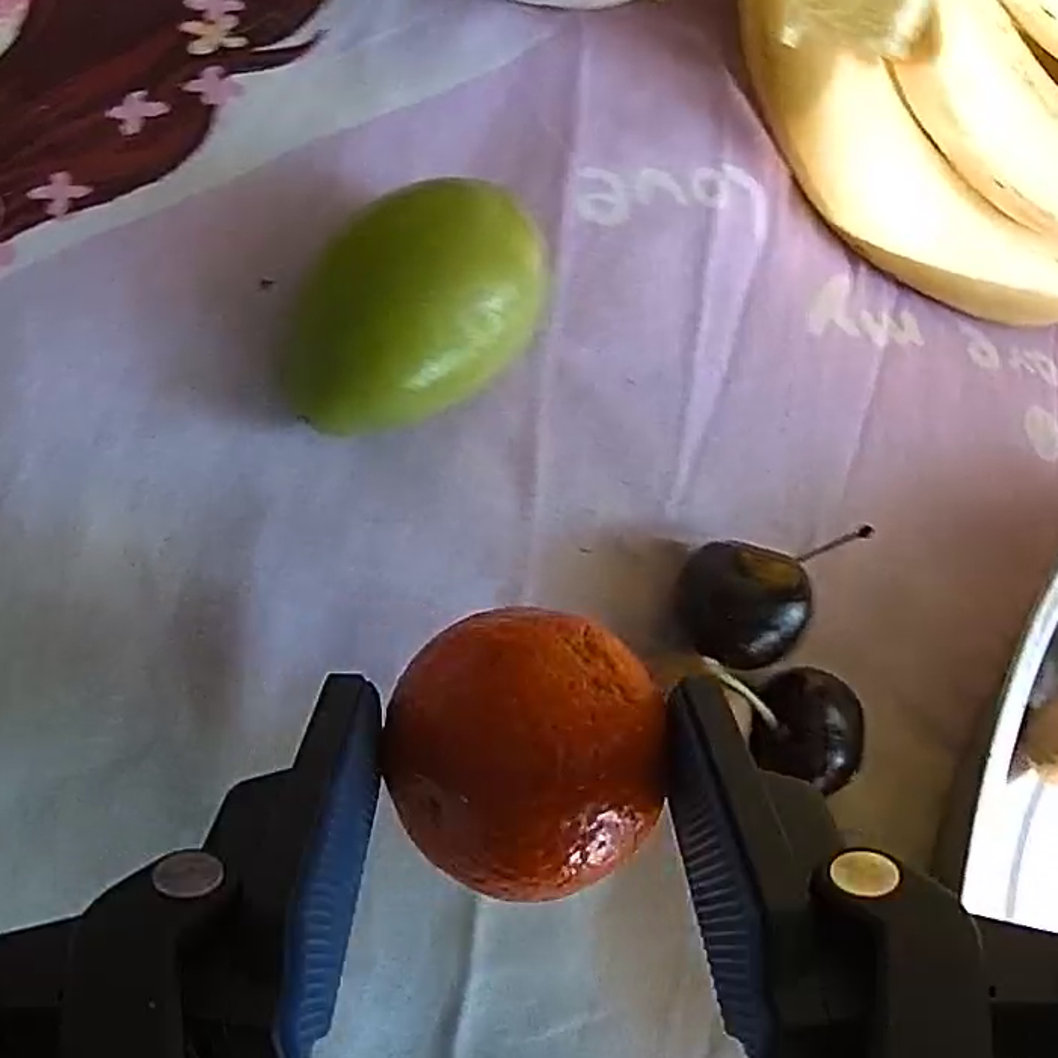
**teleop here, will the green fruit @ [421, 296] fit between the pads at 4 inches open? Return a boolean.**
True

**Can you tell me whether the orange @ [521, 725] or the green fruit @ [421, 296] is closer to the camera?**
The orange

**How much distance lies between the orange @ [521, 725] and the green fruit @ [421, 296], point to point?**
Approximately 2.9 inches

